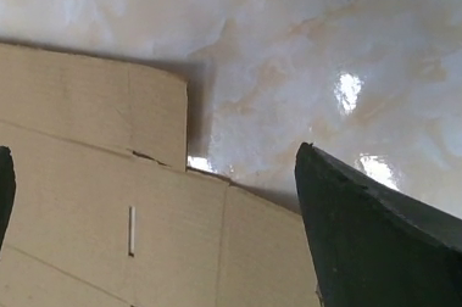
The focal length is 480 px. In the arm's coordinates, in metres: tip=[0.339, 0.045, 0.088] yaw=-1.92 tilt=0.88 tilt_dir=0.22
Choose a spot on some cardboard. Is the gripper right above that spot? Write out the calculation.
Cardboard: pixel (117, 232)
Going straight down, the gripper lands at: (249, 114)
Gap right in the picture ≈ -0.076 m
Gap up in the picture ≈ -0.077 m
Picture right, in the arm's axes = (cos(yaw), sin(yaw)) = (cos(-1.92), sin(-1.92)) = (-0.342, -0.940)
Picture up, in the arm's axes = (-sin(yaw), cos(yaw)) = (0.940, -0.342)
Move = gap right * picture right + gap up * picture up = -0.076 * (-0.342, -0.940) + (-0.077) * (0.940, -0.342) = (-0.046, 0.098) m
New position = tip + move = (0.339, 0.045) + (-0.046, 0.098) = (0.293, 0.143) m
Distance to move = sqrt((-0.046)^2 + 0.098^2) = 0.108 m
Lined up (within 0.02 m)? 0.108 >= 0.02, so no
